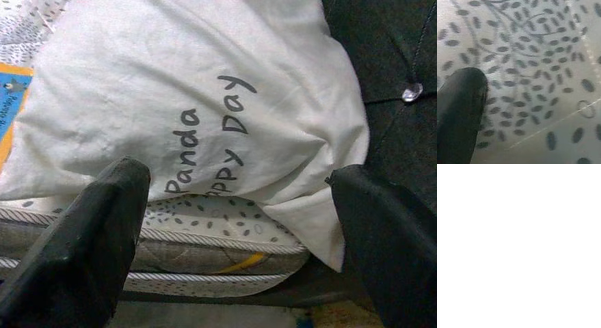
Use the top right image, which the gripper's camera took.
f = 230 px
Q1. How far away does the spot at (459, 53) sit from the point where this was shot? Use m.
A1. 0.105 m.

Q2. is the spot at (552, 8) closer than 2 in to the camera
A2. No.

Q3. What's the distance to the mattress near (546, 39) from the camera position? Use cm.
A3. 11.7 cm.

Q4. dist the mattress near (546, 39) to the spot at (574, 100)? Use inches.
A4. 1.3 in.

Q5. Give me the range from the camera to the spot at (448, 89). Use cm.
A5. 8.3 cm.

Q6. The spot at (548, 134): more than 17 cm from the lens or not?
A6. No.

